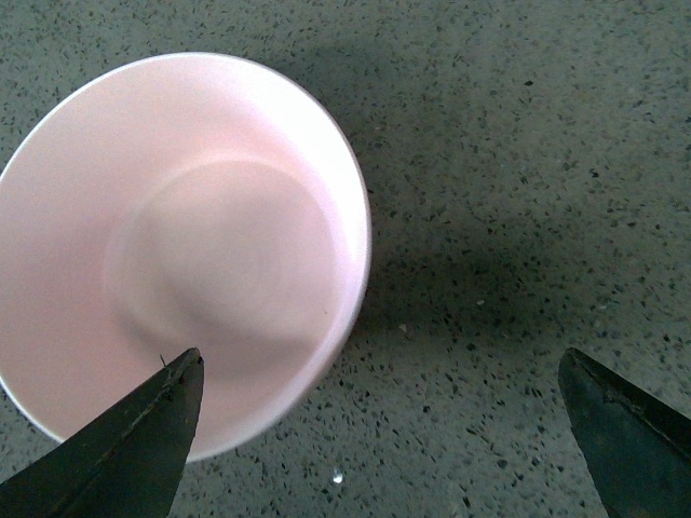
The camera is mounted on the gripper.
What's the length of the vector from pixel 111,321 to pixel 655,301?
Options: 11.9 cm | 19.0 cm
19.0 cm
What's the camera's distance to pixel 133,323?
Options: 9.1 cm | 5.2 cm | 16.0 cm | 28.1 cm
16.0 cm
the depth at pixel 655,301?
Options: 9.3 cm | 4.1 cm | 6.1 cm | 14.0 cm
14.0 cm
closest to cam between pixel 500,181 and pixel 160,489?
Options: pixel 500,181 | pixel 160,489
pixel 160,489
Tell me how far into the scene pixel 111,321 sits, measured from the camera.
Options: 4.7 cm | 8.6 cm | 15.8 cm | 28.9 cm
15.8 cm
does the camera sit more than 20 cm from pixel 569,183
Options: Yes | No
No
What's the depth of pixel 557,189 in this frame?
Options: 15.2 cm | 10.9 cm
15.2 cm
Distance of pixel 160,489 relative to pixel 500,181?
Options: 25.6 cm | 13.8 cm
13.8 cm
